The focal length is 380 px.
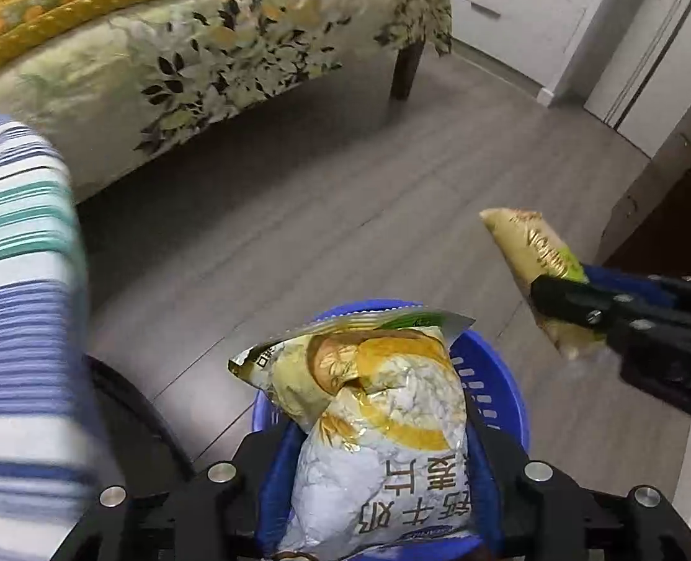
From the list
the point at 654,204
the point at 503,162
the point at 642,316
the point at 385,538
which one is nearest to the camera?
the point at 385,538

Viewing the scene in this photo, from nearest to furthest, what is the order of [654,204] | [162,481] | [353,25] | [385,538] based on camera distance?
[385,538] < [162,481] < [654,204] < [353,25]

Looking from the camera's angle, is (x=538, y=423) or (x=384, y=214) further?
(x=384, y=214)

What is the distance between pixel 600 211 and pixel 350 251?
0.836m

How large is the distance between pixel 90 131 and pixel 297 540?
56.1 cm

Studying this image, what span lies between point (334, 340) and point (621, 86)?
2.016 m

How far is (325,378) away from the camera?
3.70 inches

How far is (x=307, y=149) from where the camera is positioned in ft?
2.948

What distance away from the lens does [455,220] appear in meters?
0.831

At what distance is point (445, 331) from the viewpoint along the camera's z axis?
0.133 meters

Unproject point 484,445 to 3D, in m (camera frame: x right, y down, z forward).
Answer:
(0.034, 0.040, 0.083)

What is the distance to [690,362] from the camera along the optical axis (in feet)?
0.208

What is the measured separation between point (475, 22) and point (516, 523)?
1.848 meters

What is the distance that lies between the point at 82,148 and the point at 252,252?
371mm

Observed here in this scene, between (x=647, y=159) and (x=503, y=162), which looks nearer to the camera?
(x=503, y=162)

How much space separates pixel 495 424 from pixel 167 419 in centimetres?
46.2

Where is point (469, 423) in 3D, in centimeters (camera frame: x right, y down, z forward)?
(3.3, 3.8, 9.3)

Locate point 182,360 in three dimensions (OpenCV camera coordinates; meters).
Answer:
(-0.266, 0.124, 0.565)

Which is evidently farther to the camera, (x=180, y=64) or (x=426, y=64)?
(x=426, y=64)

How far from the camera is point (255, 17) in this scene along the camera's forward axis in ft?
1.671

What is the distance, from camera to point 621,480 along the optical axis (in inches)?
20.47

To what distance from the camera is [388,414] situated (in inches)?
3.28

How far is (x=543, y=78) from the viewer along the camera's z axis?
51.80 inches
